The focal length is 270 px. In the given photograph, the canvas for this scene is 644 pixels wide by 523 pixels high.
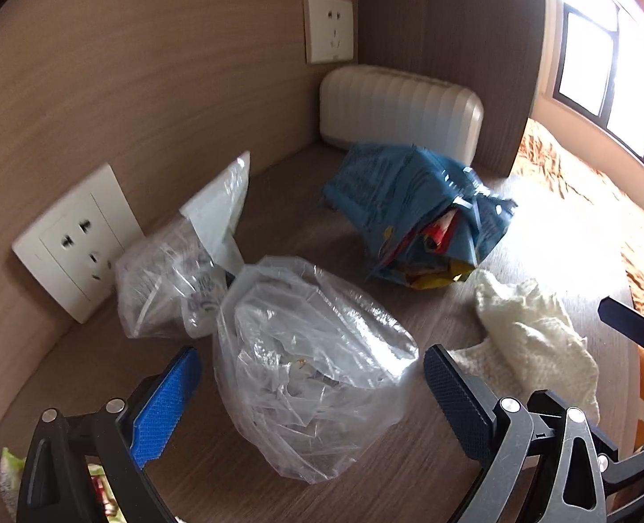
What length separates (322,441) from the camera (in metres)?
0.09

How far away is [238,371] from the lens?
8.6cm

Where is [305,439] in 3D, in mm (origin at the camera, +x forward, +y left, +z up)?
(89, 6, -68)

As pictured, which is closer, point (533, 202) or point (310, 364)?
point (310, 364)

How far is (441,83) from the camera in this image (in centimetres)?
22.1

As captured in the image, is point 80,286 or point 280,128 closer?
point 80,286

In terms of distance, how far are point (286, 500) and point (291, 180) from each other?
0.798ft

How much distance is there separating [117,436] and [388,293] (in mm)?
152

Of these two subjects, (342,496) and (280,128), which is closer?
(342,496)

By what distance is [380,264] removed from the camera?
0.15m

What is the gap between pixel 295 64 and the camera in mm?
216

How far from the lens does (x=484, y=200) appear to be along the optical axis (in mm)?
115

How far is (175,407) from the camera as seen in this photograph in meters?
0.08

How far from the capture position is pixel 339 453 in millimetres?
91

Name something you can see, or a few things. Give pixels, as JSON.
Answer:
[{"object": "clear plastic bag", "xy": [309, 364]}]

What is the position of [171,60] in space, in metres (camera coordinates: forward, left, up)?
(0.125, 0.098, 0.138)

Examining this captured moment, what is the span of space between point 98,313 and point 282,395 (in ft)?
0.53

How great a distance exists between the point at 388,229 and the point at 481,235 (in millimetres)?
50
